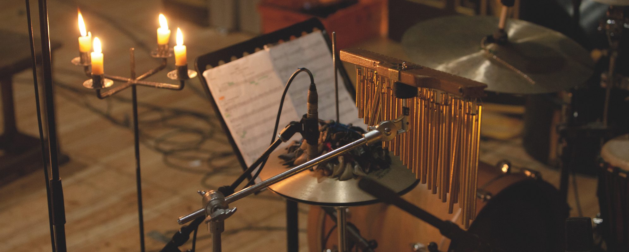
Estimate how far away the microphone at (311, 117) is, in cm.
340.7
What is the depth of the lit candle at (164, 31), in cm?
384.8
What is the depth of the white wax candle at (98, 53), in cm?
371.0
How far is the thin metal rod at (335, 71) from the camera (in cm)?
353.2
